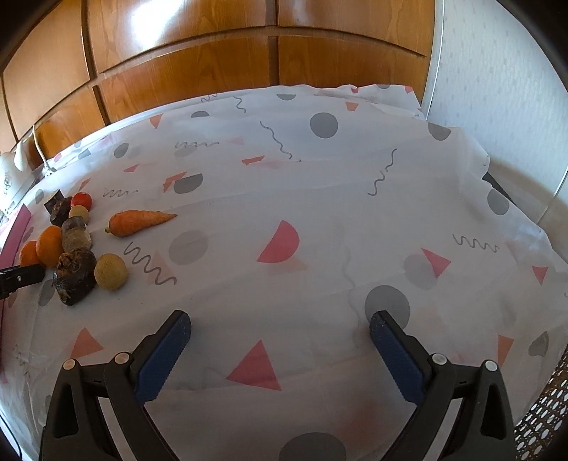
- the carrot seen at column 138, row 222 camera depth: 152 millimetres
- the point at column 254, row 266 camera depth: 135 millimetres
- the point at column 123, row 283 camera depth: 122 millimetres
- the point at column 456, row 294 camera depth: 115 millimetres
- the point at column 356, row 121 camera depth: 198 millimetres
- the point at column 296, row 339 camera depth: 106 millimetres
